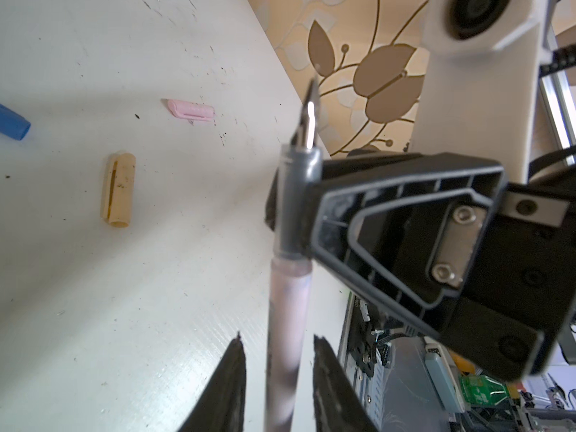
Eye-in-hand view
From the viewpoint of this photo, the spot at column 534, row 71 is 9.3 cm away.
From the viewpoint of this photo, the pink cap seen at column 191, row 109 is 27.3 cm away.
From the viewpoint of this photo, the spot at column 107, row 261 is 16.6 cm away.
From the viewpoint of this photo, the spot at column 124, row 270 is 17.3 cm away.
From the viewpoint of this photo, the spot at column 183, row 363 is 18.5 cm away.
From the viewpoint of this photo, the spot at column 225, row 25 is 41.1 cm away.
